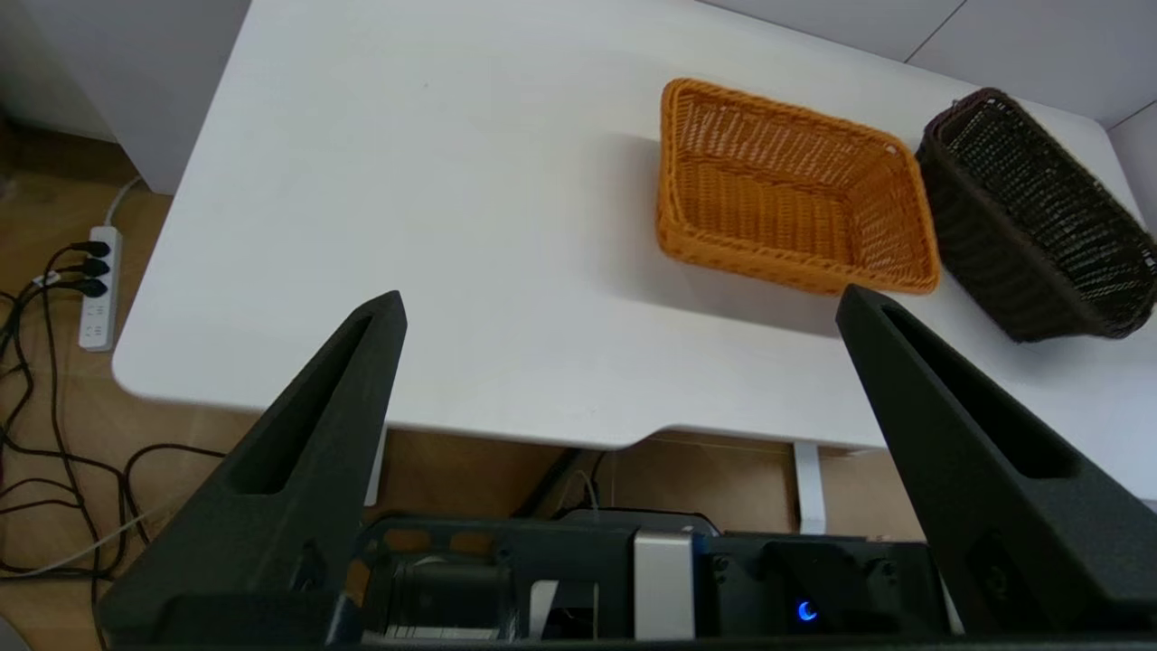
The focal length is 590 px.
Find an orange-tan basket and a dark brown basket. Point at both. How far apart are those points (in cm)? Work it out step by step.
Orange-tan basket: pixel (793, 202), depth: about 66.2 cm
Dark brown basket: pixel (1050, 209), depth: about 71.5 cm
Offset across the image: about 34.0 cm
Depth offset = 71.5 - 66.2 = 5.3 cm
Straight-line distance = sqrt(offset across the image^2 + depth offset^2) = sqrt(34.0^2 + 5.3^2) = 34.4 cm
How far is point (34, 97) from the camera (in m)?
1.056
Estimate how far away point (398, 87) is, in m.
0.575
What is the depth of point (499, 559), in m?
0.443
